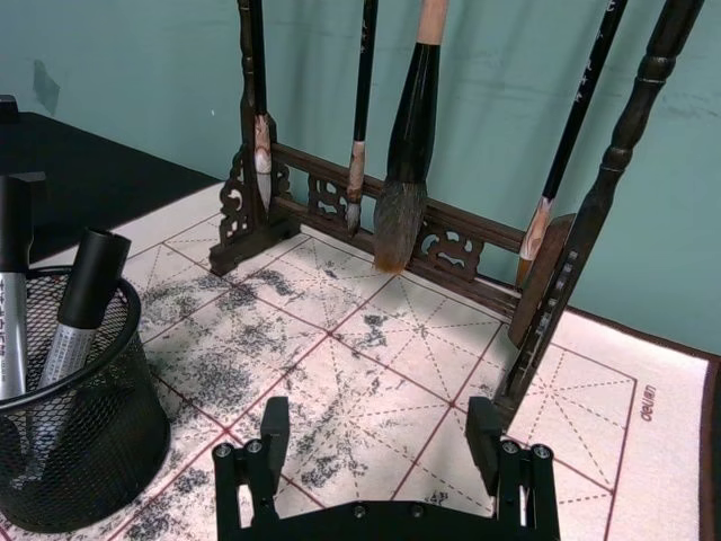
What's the distance from my viewpoint to the spot at pixel (428, 25)? Measure in metres.
About 0.214 metres.
Range to the spot at pixel (418, 130)? Measure in metres.
That's 0.241 metres.
How distant is the spot at pixel (418, 130) from the spot at pixel (504, 182)? Measure in metres.
It comes to 0.150 metres.
Of the spot at pixel (132, 45) and the spot at pixel (321, 82), which one is farther from the camera?
The spot at pixel (132, 45), it's more distant.
What distance separates the spot at pixel (162, 152) from the camera? Measure in metres.
I'd say 0.562 metres.
Which one is less deep in the scene, the spot at pixel (255, 87) or the spot at pixel (504, 182)?
That's the spot at pixel (255, 87).
Judging from the image, how far is the spot at pixel (428, 25) from the spot at pixel (255, 87)? Measure in metres.
I get 0.139 metres.
